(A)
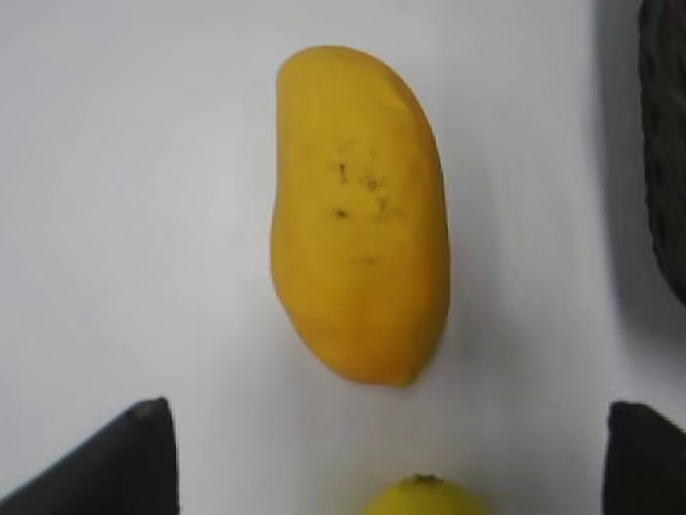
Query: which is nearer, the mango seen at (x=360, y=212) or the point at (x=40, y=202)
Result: mango seen at (x=360, y=212)
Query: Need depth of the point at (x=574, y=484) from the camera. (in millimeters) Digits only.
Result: 268
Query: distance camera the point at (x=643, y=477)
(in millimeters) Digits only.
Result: 101
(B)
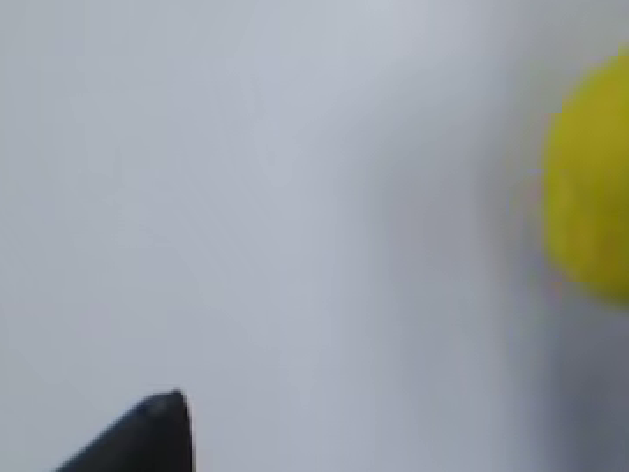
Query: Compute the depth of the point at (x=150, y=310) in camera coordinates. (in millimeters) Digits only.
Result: 331
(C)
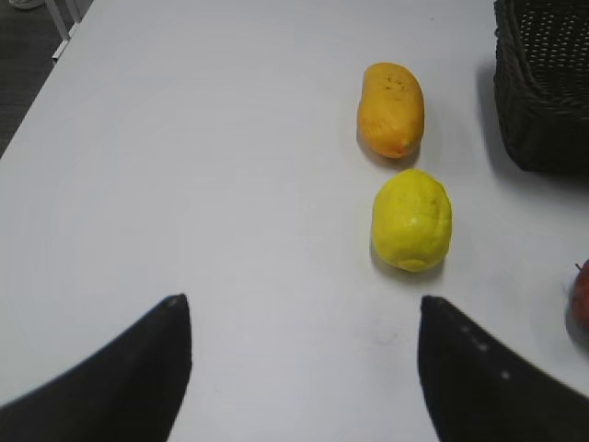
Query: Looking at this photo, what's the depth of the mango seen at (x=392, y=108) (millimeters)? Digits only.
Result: 434
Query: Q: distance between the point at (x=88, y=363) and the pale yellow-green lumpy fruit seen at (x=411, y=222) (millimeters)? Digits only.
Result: 293
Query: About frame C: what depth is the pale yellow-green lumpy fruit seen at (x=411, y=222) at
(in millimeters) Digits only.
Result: 348
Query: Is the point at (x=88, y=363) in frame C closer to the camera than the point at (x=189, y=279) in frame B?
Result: yep
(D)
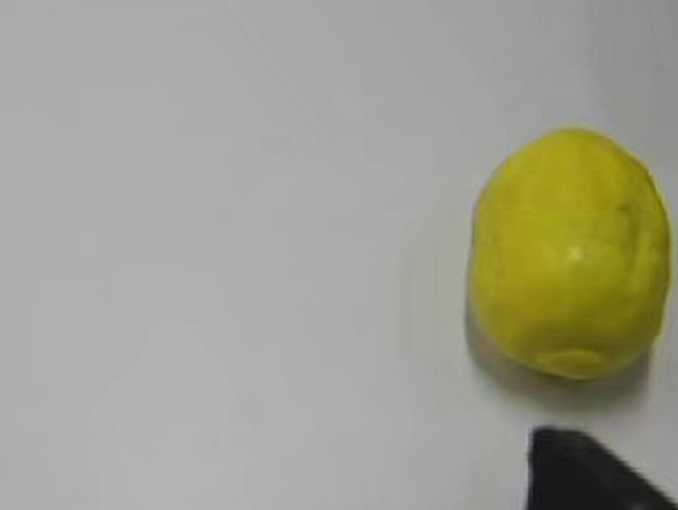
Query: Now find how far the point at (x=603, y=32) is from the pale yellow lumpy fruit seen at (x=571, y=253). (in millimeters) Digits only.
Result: 177
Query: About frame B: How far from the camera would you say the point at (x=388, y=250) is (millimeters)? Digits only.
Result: 303
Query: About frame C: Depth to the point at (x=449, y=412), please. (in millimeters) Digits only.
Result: 99
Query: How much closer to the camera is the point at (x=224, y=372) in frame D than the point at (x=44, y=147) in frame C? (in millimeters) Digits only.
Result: 96
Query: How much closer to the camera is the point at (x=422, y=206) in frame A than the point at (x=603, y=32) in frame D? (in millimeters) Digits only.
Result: 268
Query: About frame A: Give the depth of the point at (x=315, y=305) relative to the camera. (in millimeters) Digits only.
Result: 228
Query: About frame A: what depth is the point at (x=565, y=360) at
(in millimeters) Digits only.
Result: 271
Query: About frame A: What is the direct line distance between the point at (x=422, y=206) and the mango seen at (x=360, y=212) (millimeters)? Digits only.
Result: 20
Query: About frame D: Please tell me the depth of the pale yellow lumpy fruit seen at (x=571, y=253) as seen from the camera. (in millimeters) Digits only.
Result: 355
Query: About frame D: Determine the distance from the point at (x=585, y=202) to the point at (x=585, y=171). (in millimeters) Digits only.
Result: 13
